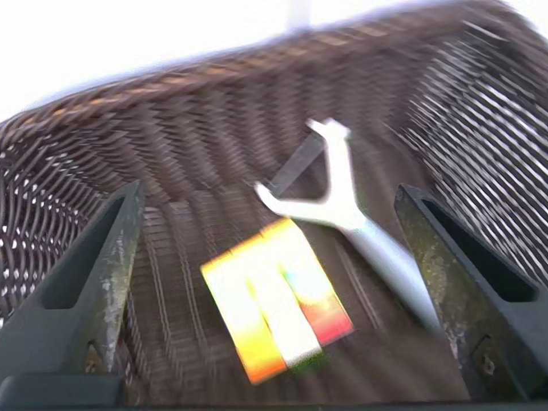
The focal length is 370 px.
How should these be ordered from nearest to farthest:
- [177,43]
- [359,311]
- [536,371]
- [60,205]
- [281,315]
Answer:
[536,371], [281,315], [60,205], [359,311], [177,43]

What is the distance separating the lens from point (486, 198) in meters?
0.236

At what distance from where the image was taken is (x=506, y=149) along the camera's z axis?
21.6 cm

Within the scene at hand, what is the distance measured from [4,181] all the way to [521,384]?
22.6 cm

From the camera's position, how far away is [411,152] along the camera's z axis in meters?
0.281

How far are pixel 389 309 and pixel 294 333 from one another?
3.64 inches

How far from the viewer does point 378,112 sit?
0.267 metres

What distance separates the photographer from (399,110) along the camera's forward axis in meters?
0.265

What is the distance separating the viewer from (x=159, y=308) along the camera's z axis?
0.245 m

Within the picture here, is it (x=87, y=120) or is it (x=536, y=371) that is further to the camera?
(x=87, y=120)

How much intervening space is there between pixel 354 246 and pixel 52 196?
19.8 centimetres

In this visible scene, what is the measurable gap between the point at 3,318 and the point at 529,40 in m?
0.291

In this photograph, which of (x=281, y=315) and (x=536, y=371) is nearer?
(x=536, y=371)

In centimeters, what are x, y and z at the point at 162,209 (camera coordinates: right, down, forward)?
(-8.4, 0.3, 26.9)

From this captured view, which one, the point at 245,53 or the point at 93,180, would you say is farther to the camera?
the point at 93,180

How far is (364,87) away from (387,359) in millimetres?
165

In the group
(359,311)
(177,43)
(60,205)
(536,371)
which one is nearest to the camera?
(536,371)

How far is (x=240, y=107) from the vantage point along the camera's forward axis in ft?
0.715

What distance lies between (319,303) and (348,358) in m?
0.062

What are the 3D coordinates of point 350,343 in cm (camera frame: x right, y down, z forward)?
(4.8, 8.7, 23.7)

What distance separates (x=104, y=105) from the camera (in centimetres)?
18.9

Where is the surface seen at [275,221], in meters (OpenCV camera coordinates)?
(0.001, 0.012, 0.265)

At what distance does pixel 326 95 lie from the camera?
0.768 feet
